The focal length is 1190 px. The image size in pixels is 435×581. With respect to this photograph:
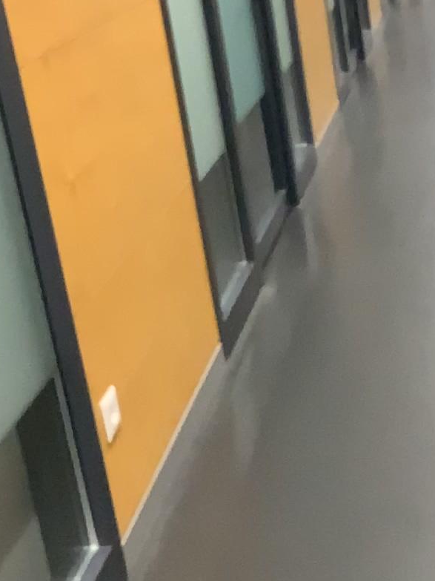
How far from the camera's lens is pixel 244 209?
3.89 m

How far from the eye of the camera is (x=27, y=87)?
2.19 meters

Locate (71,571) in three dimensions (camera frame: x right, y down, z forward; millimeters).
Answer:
(-294, 568, 2481)

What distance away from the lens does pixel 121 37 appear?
2.66 meters

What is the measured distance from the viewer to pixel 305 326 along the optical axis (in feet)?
12.1

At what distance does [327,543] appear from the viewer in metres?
2.53

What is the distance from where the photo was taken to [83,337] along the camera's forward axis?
234 centimetres

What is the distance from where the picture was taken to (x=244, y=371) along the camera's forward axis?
343 centimetres

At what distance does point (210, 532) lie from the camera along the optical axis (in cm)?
265

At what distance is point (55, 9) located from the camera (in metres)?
2.32
